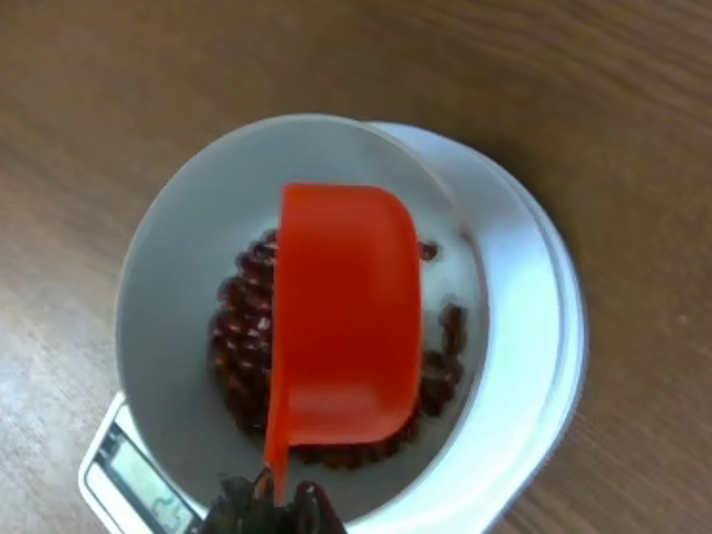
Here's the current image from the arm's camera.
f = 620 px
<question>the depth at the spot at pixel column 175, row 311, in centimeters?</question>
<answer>21.2 centimeters</answer>
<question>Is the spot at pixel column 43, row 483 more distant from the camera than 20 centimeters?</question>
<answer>Yes</answer>
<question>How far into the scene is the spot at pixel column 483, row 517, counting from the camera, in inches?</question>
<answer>8.2 inches</answer>
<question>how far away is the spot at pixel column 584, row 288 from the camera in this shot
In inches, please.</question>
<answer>9.1 inches</answer>
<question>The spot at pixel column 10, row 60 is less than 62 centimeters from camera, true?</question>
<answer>Yes</answer>
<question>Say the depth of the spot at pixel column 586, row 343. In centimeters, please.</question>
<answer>22.8 centimeters</answer>
